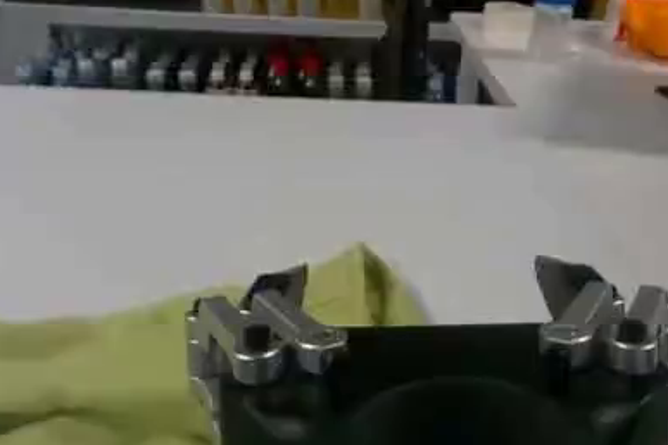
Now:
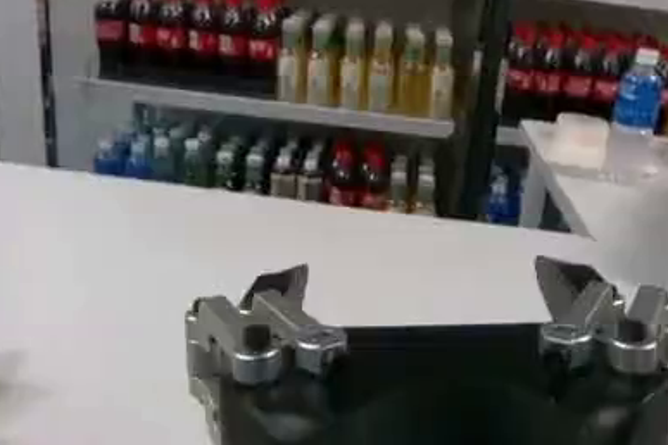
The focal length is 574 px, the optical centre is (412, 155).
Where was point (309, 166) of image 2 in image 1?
[244, 76]
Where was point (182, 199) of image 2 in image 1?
[114, 101]
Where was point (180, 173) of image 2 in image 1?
hidden
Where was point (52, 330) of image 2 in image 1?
[1, 219]
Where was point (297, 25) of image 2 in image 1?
out of view
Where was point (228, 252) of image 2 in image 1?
[168, 143]
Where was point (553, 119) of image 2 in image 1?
[481, 9]
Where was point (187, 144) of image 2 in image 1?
[113, 64]
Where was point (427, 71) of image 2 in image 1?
out of view
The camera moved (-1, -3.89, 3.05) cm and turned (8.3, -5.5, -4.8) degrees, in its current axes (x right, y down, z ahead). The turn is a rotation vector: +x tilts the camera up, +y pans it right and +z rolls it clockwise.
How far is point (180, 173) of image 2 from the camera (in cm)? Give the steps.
Match in image 1: hidden, so can't triangulate
Depth ≈ 142.1 cm
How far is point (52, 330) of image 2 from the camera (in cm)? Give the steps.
Match in image 1: (1, 219)
Lens distortion: small
Without the rotation = (1, 219) rotated by (-8.3, 5.5, 4.8) degrees = (64, 267)
Shift in y = 267 − 330 = -63 px
Pixels from centre = 267 − 155 = 112 px
Depth = (focal length × move down − pixels from centre × move ahead) / shift = (574 × (-3.89) − 112 × 3.05) / (-63) = (-2232.86 − 341.6) / (-63) = -2574.46 / (-63) = 40.9 cm
